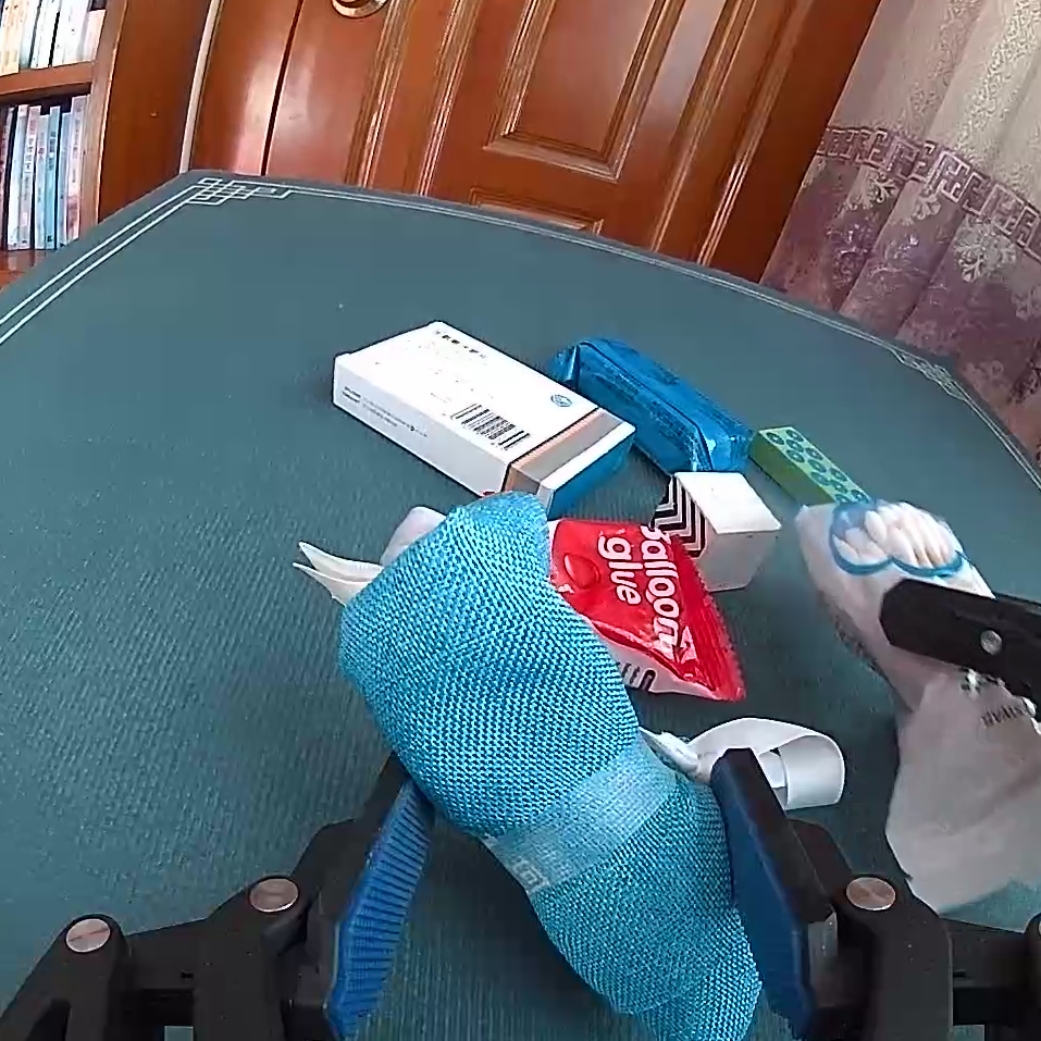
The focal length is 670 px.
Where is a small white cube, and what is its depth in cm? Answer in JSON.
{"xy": [715, 515], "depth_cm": 21.1}
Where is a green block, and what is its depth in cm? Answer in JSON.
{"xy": [781, 456], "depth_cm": 29.4}
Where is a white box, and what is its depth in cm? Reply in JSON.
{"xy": [497, 425], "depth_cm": 22.7}
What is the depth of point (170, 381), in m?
0.22
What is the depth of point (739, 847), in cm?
10.0
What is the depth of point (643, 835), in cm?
10.3
